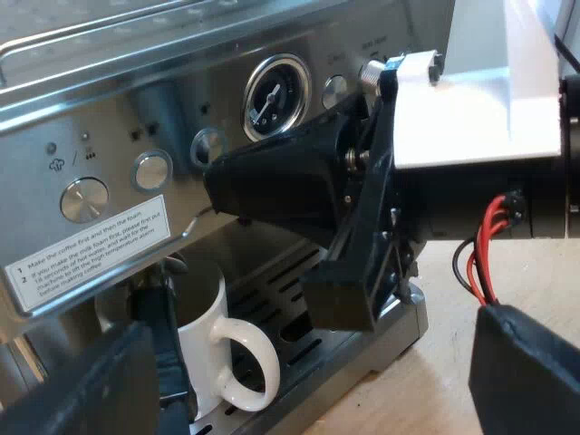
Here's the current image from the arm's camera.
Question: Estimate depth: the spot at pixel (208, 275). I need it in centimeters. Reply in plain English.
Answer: The estimated depth of the spot at pixel (208, 275) from the camera is 36.1 cm.

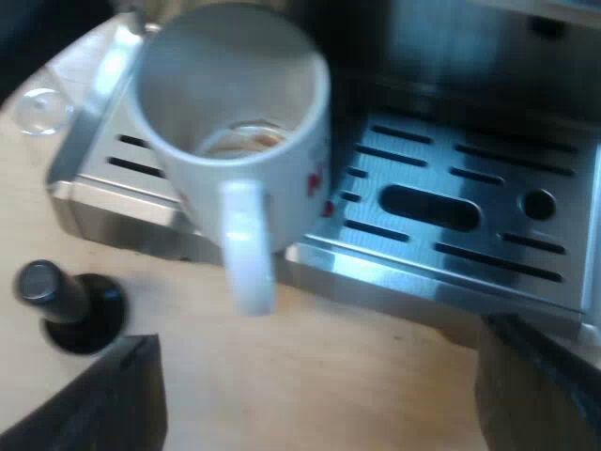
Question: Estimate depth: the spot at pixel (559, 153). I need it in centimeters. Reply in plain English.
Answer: The estimated depth of the spot at pixel (559, 153) from the camera is 32.6 cm.

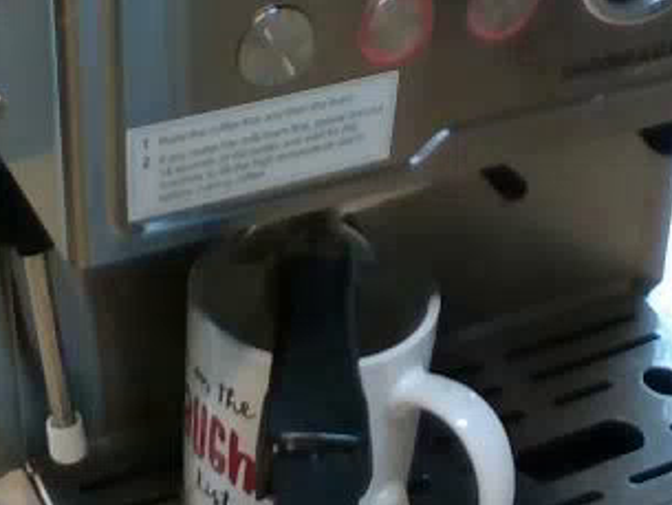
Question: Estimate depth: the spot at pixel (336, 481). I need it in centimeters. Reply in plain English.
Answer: The estimated depth of the spot at pixel (336, 481) from the camera is 29.9 cm.

